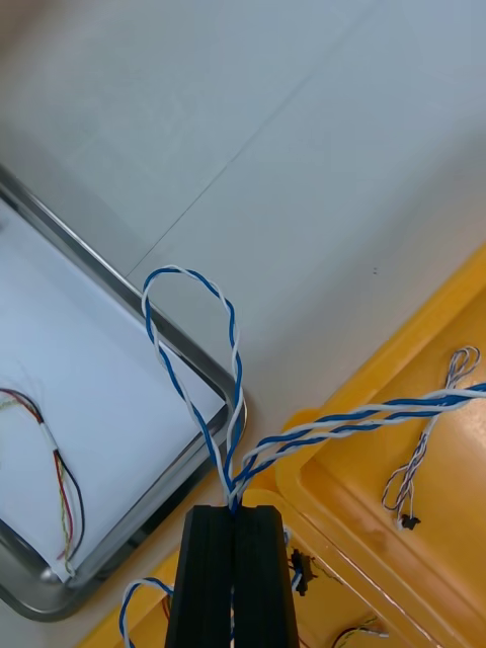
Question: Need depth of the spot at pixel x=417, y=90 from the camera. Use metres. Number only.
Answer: 0.298

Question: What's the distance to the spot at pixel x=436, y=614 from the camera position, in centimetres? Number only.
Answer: 26.0

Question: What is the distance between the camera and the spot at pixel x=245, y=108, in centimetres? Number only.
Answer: 30.5

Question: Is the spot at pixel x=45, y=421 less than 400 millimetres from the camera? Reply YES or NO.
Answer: YES

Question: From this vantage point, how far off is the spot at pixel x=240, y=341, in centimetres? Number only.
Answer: 32.0

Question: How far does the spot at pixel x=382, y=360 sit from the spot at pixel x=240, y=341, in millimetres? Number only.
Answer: 113

